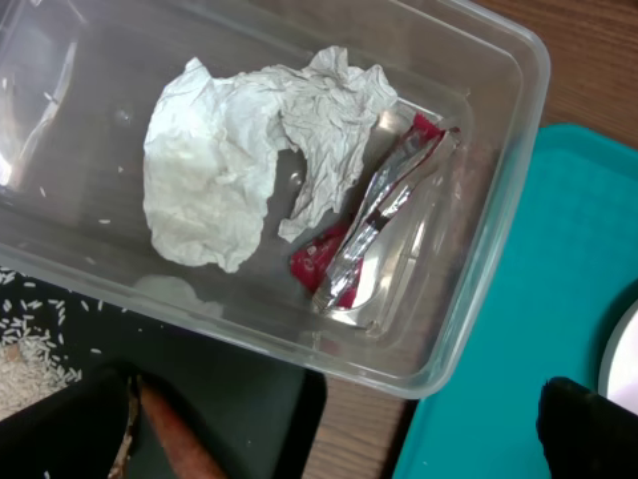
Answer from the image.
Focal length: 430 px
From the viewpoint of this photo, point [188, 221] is 27 centimetres away.
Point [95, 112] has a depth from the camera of 28 centimetres.
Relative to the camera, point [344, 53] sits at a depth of 27 centimetres.
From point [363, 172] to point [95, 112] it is 18 centimetres.
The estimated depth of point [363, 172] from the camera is 29 centimetres.
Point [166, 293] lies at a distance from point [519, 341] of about 25 centimetres.
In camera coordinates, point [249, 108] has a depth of 27 centimetres.
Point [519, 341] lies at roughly 31 centimetres from the camera.
